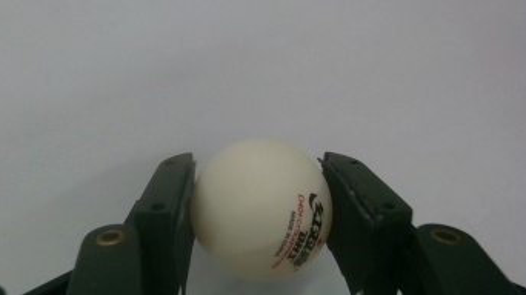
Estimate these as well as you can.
> The ping-pong ball less wide than 7 centimeters? Return JSON.
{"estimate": true}
